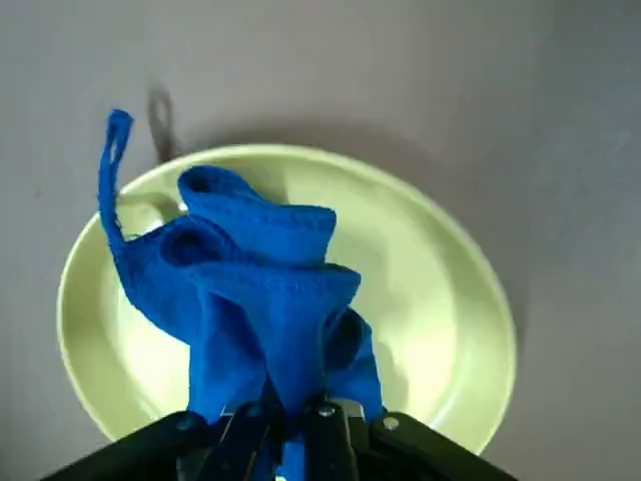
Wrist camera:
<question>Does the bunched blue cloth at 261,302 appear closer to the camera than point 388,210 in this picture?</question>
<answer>Yes.</answer>
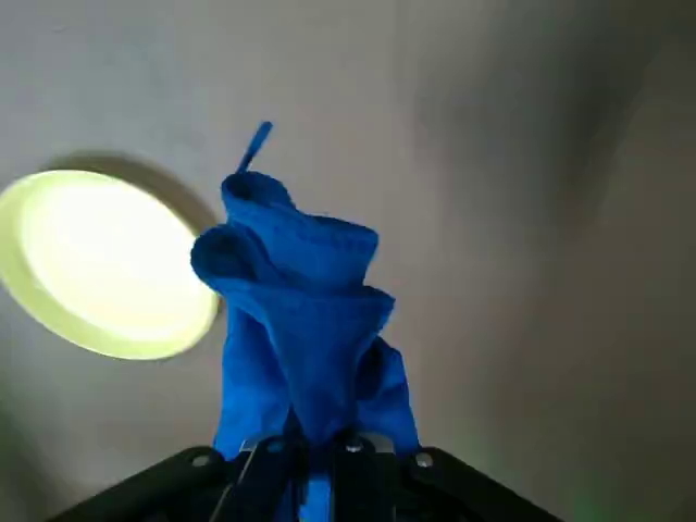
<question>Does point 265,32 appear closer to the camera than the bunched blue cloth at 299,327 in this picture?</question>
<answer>No.</answer>
